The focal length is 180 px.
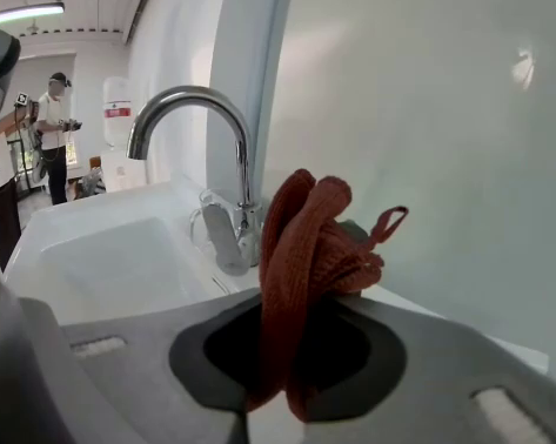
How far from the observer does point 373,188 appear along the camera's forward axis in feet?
1.08

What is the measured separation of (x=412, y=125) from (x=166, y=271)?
2.092 ft

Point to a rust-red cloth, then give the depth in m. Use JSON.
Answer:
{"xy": [300, 246], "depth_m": 0.085}

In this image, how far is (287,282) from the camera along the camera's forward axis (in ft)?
0.27

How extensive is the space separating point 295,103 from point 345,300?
45.2cm

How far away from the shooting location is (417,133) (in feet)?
0.79

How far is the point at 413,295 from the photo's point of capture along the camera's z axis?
326 millimetres

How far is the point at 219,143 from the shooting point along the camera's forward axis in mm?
459

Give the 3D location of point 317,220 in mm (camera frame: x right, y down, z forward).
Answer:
(21, -1, 90)

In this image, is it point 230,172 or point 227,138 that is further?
point 230,172

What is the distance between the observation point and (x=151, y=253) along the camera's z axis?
437mm

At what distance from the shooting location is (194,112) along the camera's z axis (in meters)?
0.44

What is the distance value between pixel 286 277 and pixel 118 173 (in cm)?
145.2

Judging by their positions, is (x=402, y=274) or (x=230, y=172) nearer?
(x=402, y=274)

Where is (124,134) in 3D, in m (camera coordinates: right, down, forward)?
(-1.059, -0.565, 0.905)

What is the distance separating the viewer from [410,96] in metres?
0.23

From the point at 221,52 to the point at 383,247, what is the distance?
24.38 inches

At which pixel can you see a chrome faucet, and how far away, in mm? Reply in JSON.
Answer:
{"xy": [188, 94], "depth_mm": 147}

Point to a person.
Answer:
(55, 135)

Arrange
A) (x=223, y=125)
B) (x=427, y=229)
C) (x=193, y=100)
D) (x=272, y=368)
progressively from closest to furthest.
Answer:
(x=272, y=368), (x=193, y=100), (x=427, y=229), (x=223, y=125)
